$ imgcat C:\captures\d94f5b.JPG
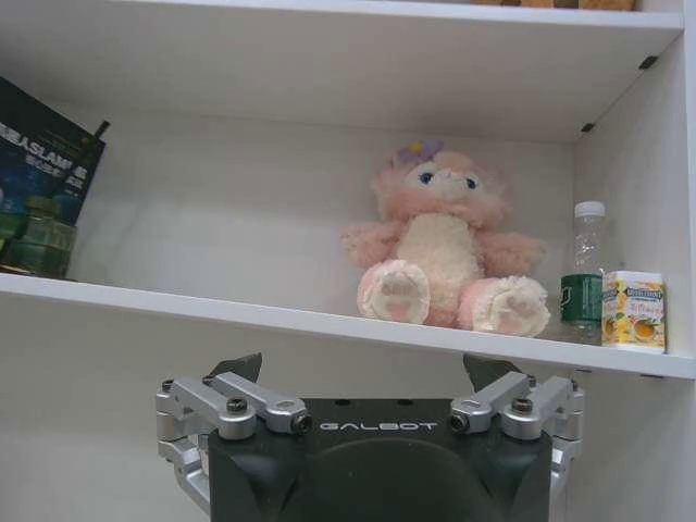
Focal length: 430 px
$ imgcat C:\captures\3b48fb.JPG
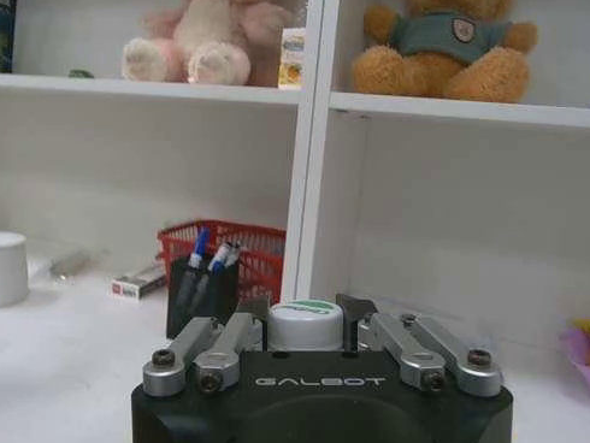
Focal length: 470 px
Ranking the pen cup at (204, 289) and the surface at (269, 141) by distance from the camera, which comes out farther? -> The surface at (269, 141)
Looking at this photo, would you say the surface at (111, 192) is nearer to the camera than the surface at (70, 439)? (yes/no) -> No
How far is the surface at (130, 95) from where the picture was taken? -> ~728 mm
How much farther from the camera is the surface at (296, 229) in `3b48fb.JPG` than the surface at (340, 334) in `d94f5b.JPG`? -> 206 mm
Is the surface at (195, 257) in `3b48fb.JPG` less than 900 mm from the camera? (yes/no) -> Yes
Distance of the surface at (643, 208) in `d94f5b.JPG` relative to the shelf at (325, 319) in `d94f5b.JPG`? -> ~369 mm
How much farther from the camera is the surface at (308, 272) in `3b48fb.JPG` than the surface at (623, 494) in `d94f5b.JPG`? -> 156 mm
